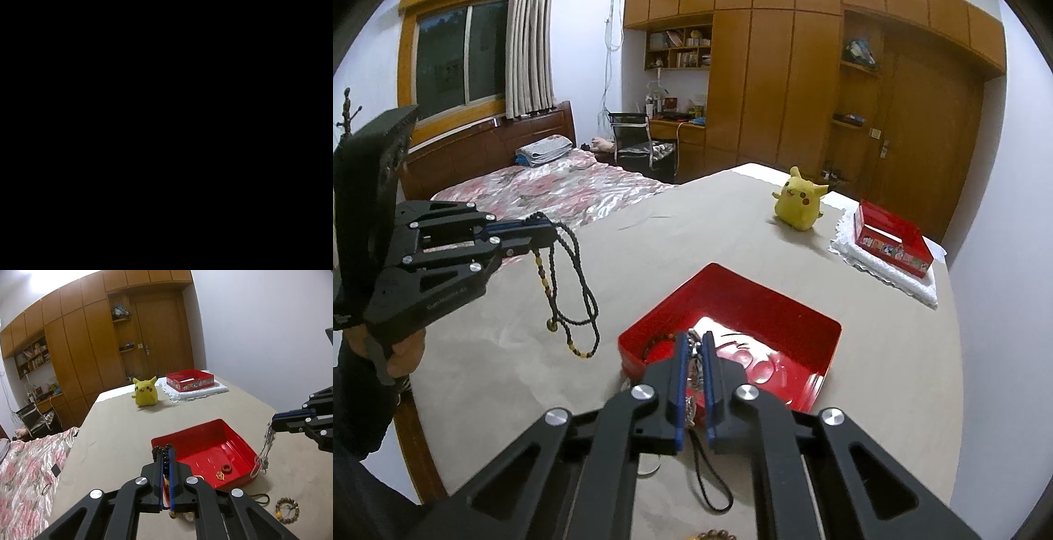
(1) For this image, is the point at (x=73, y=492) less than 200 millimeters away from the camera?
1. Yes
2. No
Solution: 2
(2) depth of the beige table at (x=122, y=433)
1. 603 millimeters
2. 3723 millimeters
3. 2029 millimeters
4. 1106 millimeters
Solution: 1
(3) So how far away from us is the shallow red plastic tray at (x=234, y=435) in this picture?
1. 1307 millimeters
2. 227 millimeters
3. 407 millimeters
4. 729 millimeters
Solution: 3
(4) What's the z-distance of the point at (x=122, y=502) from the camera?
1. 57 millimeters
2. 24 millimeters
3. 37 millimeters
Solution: 1
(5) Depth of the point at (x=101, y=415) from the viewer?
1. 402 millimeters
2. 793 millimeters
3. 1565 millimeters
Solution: 2
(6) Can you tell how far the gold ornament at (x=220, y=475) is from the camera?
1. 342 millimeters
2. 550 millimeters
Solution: 1
